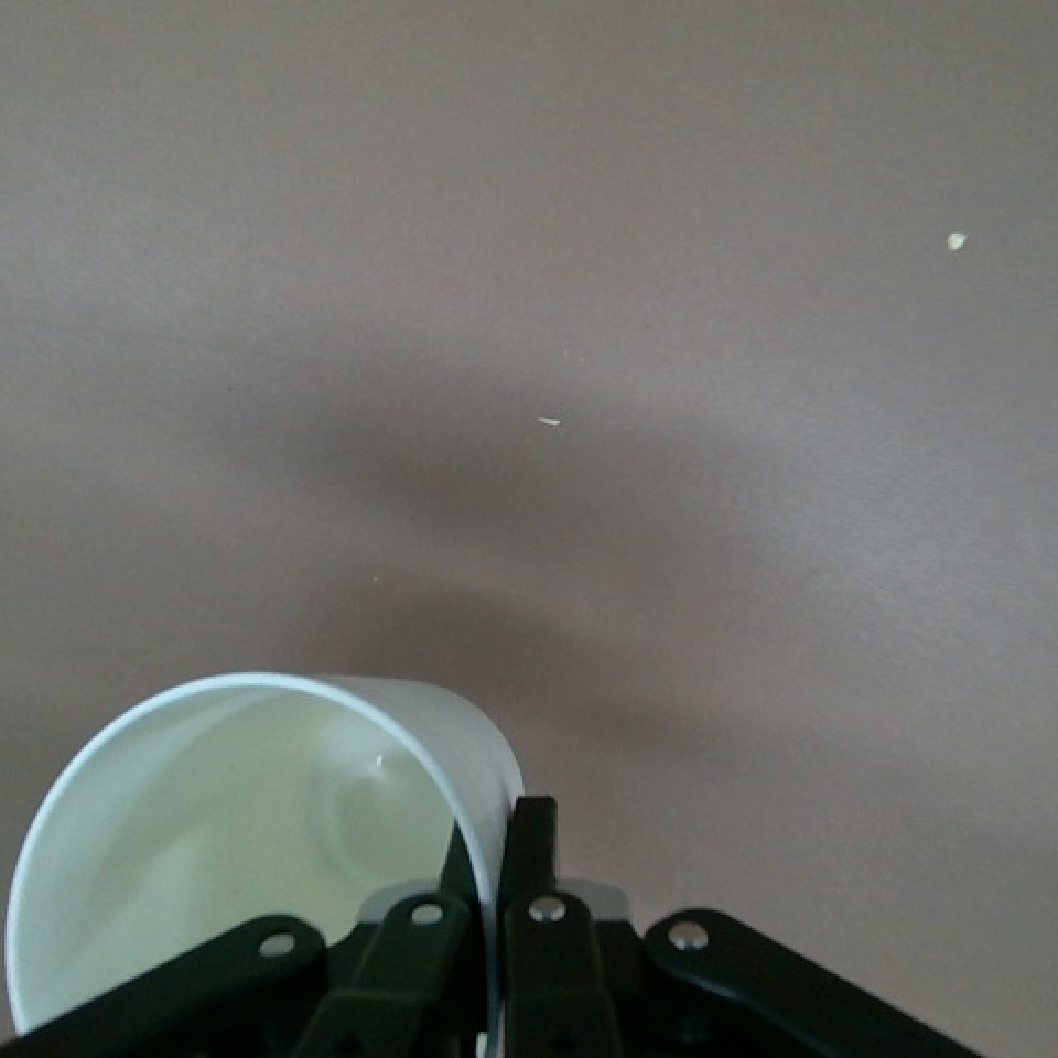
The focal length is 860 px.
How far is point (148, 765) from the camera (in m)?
0.152
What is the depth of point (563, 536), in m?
0.258
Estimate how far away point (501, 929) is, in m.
0.124
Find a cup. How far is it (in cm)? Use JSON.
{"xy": [245, 794], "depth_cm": 18.7}
